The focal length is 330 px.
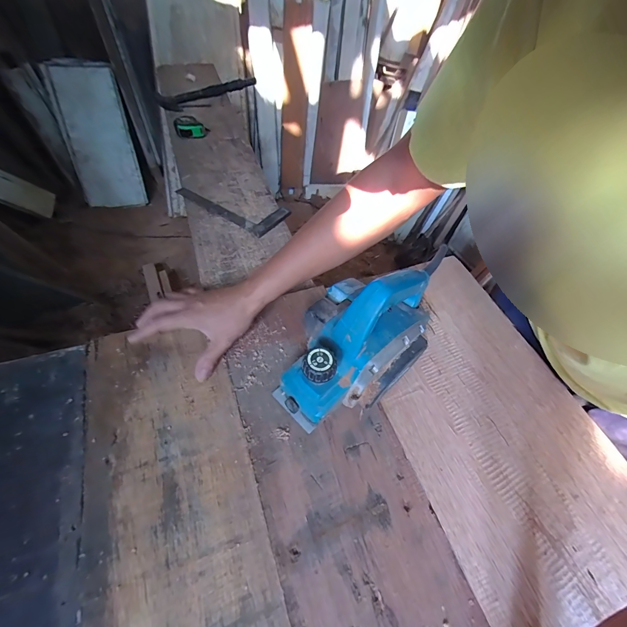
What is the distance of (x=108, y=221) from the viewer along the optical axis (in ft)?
5.022

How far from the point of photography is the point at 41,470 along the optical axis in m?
0.380

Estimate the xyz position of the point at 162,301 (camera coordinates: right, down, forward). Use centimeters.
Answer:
(-22.1, -1.7, 48.1)

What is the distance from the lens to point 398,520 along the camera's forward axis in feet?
1.221

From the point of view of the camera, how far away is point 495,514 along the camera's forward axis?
0.382 m

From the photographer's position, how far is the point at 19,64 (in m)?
1.465

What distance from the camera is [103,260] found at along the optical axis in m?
1.335

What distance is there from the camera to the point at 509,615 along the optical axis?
1.077 ft

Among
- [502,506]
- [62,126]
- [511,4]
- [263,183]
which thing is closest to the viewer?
[511,4]

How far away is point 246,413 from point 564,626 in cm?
41.0

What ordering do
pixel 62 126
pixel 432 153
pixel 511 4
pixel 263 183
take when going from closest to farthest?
pixel 511 4 < pixel 432 153 < pixel 263 183 < pixel 62 126

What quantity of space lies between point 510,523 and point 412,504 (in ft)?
0.382

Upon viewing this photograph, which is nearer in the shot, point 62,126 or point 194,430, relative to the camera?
point 194,430

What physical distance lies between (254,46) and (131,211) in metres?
0.923

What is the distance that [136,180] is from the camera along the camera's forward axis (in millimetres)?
1583

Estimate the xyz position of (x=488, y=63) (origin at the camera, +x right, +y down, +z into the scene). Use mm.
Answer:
(119, -170, 228)

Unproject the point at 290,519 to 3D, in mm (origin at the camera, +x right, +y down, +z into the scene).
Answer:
(-26, 236, 367)

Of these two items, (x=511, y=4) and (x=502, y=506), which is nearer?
(x=511, y=4)

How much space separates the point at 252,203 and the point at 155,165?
1.288 metres

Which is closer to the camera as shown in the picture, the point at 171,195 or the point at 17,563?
the point at 17,563

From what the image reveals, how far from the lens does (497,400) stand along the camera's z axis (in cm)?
47.0

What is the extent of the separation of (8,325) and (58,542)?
780 mm

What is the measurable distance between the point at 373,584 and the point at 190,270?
4.053 ft
